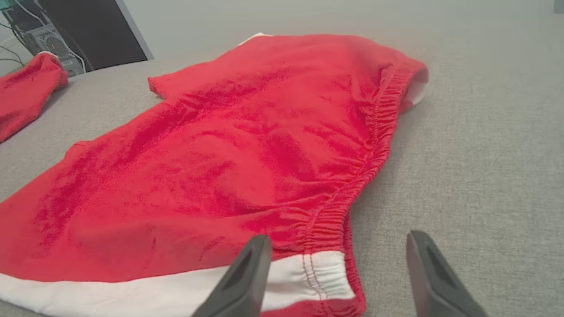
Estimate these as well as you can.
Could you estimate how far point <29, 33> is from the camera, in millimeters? 1214
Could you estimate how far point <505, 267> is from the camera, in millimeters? 136
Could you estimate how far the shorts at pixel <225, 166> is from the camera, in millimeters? 231
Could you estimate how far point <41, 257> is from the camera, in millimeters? 246
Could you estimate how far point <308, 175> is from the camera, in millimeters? 193
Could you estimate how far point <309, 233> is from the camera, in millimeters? 154
